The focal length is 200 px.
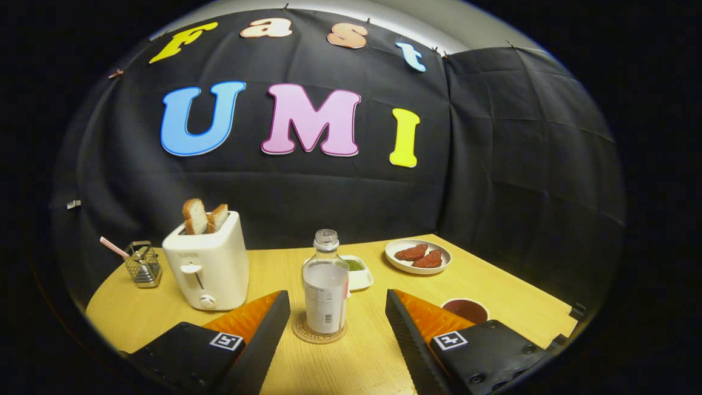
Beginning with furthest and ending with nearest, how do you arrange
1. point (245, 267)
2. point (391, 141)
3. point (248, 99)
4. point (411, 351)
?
point (391, 141), point (248, 99), point (245, 267), point (411, 351)

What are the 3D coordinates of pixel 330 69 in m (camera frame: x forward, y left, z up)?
(0.633, 0.074, 0.590)

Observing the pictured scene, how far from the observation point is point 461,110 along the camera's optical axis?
0.918 m

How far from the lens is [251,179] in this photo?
0.571 metres

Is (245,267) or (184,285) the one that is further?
(245,267)

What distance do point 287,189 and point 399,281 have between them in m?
0.463

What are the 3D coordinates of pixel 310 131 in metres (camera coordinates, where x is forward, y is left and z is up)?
(0.631, 0.133, 0.259)

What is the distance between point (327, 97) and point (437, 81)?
0.752 meters

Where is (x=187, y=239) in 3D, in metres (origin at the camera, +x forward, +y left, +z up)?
(0.218, 0.247, -0.067)

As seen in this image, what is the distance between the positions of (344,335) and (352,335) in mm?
13

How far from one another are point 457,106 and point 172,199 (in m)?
1.431

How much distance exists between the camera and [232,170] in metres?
0.538

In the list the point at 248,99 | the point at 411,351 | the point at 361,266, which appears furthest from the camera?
the point at 248,99

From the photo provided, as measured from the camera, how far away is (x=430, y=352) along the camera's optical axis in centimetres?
5.6

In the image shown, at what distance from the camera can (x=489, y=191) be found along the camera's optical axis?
32.77 inches

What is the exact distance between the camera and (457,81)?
89.7 centimetres

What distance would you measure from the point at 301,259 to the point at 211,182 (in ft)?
1.287

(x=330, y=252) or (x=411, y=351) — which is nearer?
(x=411, y=351)

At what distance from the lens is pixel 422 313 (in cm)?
9.6

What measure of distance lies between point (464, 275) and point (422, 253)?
145mm

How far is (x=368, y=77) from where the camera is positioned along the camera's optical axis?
70.9cm

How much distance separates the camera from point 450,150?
979 mm

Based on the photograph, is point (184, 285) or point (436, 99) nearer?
point (184, 285)
